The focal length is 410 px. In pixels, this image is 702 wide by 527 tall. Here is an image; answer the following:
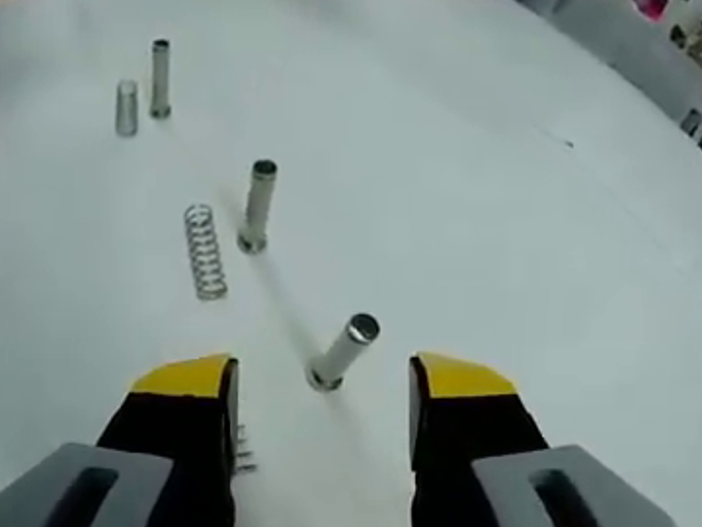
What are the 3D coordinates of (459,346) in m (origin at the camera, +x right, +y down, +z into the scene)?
(0.060, 0.048, 0.224)

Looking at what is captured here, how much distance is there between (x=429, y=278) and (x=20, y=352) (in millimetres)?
225

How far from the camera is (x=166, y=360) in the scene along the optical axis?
172mm

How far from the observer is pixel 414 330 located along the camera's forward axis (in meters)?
0.22

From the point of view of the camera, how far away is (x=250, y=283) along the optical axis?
0.688 feet

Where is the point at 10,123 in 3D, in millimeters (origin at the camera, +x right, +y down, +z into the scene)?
(-247, -89, 212)

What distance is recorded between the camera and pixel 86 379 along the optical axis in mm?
153

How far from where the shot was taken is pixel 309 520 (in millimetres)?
151

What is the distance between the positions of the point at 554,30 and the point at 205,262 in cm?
105.6

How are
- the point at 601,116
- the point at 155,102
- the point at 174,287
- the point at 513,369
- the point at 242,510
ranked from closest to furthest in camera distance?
the point at 242,510 < the point at 174,287 < the point at 513,369 < the point at 155,102 < the point at 601,116

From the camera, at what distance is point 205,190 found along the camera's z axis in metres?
0.24

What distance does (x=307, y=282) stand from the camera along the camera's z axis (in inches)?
8.70

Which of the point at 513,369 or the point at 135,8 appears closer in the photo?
the point at 513,369

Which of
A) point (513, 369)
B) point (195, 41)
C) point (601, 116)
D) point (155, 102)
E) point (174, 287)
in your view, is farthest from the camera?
point (601, 116)

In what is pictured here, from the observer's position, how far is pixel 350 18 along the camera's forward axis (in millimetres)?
468

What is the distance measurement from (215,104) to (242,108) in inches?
0.86

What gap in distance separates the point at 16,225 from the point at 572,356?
1.138 feet

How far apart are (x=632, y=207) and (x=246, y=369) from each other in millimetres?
433

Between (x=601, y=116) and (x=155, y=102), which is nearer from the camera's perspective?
(x=155, y=102)

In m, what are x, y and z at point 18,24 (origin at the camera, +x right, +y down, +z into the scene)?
(-0.360, -0.242, 0.282)

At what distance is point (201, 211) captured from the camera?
8.66 inches
